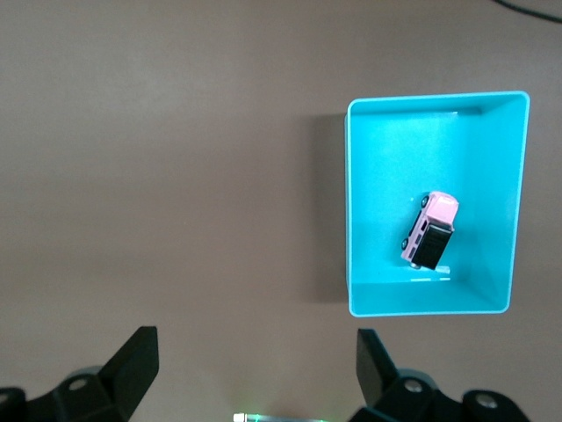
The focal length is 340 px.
Quick one: the surface at (89, 331) or the surface at (489, 291), which is farther out from the camera?
A: the surface at (489, 291) B: the surface at (89, 331)
B
Quick one: the surface at (126, 208) or the surface at (133, 392), which is farther out from the camera?
A: the surface at (133, 392) B: the surface at (126, 208)
B
What's the distance from my viewpoint to the surface at (447, 326)?
A: 984 millimeters B: 617 millimeters C: 387 millimeters
B
So how far away from us is the surface at (179, 320) in this picture?
A: 637 millimeters B: 297 millimeters
A
How far is the surface at (172, 340) from where the picture was taken?
A: 646 millimeters B: 1358 millimeters
A
